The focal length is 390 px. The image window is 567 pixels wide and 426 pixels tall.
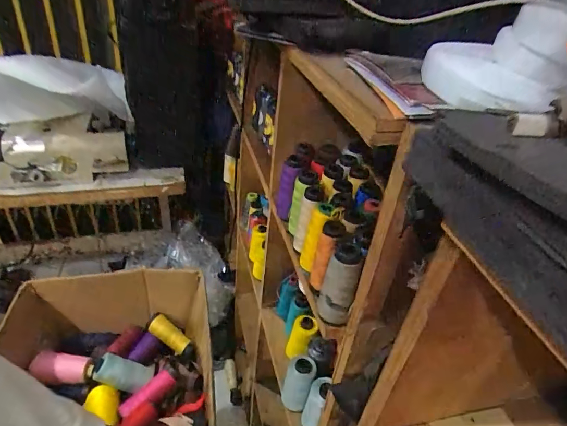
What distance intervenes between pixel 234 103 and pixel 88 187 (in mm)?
522

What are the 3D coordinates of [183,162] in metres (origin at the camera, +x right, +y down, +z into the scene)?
(-0.400, -0.203, 1.545)

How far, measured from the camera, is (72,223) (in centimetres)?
183.2

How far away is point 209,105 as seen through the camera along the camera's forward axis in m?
1.335

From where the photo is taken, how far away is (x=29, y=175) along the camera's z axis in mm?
1141

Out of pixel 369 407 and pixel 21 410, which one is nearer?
pixel 21 410

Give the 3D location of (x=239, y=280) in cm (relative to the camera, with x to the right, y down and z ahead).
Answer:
(-15.8, 24.4, 140.2)

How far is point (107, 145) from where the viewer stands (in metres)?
1.214

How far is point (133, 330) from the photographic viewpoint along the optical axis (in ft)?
2.922

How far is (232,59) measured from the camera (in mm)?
1124

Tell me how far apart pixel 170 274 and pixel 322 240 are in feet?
1.506

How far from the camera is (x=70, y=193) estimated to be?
117.6 cm

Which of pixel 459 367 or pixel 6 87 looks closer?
pixel 459 367

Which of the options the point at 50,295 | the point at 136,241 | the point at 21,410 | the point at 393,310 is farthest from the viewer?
the point at 136,241

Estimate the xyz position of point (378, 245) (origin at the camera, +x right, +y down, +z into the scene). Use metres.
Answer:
(0.102, 0.035, 0.417)

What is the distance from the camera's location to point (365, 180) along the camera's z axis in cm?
60.5

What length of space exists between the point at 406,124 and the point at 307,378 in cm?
52.2

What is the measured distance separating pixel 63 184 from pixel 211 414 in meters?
0.823

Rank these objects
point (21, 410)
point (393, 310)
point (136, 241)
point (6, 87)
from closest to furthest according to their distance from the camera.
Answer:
1. point (21, 410)
2. point (393, 310)
3. point (6, 87)
4. point (136, 241)

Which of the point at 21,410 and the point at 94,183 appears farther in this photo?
the point at 94,183

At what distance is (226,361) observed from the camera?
5.056 ft

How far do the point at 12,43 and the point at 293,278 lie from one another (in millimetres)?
1307

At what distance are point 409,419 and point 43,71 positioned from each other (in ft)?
3.741
